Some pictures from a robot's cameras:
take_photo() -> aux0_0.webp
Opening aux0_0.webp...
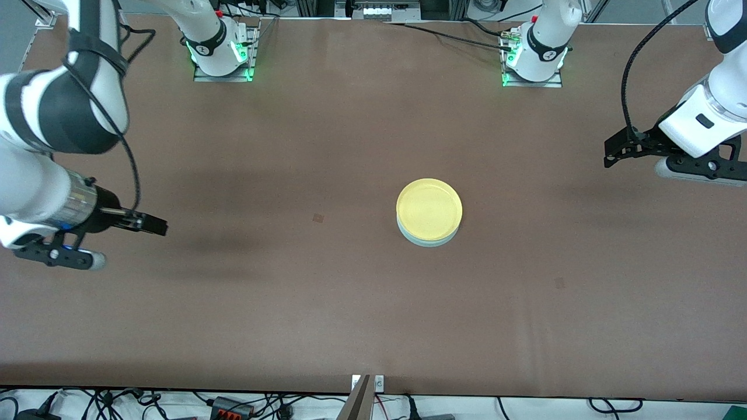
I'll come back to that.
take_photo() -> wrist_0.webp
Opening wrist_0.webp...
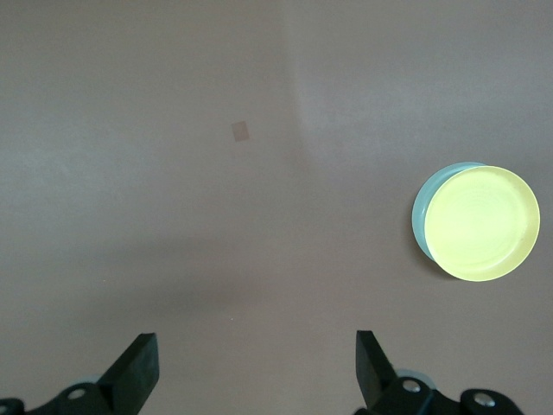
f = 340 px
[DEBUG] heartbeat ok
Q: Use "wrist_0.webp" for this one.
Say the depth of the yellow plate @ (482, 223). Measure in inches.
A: 21.1 in
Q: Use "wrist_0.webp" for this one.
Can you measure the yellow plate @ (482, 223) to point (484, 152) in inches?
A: 4.7 in
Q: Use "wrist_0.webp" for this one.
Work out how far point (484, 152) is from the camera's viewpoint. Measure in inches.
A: 21.7 in
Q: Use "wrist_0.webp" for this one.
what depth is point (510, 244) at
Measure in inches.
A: 21.1 in
